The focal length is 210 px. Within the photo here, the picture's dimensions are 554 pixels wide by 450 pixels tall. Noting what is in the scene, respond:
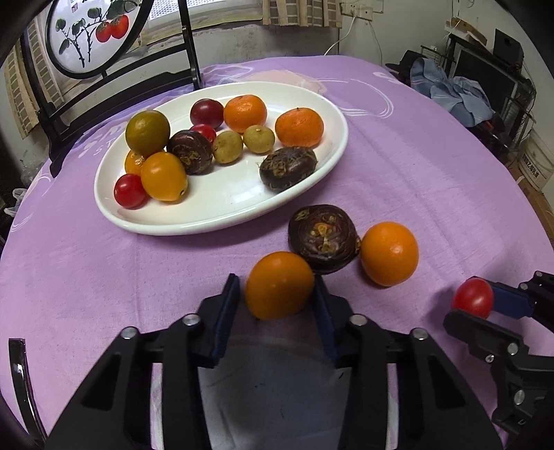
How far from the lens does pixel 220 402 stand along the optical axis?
85 millimetres

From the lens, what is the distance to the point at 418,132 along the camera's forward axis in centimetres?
20.7

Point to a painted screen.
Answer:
[93,35]

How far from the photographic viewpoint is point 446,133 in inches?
8.45

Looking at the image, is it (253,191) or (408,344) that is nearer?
(408,344)

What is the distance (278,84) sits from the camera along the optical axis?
0.235 m

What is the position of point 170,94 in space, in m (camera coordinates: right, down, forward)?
(-0.197, -0.256, 0.314)

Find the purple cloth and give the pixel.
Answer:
[416,166]

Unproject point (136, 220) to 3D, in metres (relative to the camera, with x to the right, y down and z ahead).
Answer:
(-0.103, -0.006, 0.137)

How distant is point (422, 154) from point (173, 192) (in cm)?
24.8

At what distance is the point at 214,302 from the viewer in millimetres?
93

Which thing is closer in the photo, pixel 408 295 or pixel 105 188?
pixel 408 295

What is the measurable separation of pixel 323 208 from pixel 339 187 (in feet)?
0.162

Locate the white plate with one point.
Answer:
(221, 215)

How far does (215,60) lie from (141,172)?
0.922 meters

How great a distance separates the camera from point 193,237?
0.476ft

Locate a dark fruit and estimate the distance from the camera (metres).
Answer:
(324, 238), 0.117 metres

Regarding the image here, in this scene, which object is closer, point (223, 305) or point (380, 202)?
point (223, 305)

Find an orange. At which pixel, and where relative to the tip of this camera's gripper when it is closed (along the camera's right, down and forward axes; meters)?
(280, 285), offset (0.003, -0.008, -0.033)

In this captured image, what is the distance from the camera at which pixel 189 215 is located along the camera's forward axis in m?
0.149

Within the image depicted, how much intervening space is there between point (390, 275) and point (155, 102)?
1.440 ft

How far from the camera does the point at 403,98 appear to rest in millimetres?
264
